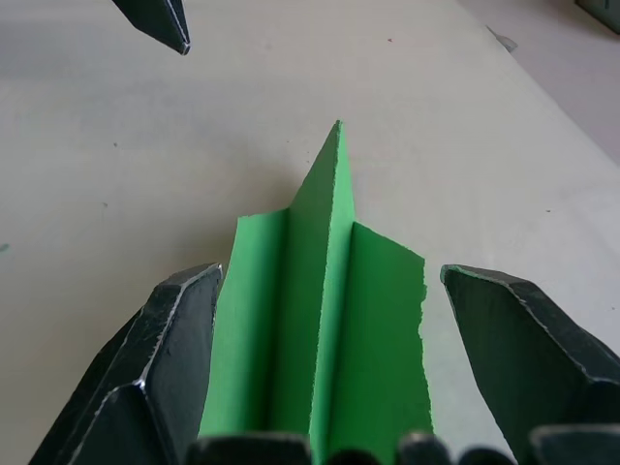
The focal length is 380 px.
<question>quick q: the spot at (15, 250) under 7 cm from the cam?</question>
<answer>no</answer>
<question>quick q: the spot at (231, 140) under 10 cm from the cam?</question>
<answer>no</answer>
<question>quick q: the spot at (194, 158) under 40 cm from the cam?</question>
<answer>yes</answer>
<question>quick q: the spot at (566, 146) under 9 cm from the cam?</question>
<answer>no</answer>
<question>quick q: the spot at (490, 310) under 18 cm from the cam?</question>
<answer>yes</answer>
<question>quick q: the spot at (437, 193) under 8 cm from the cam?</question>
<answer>no</answer>
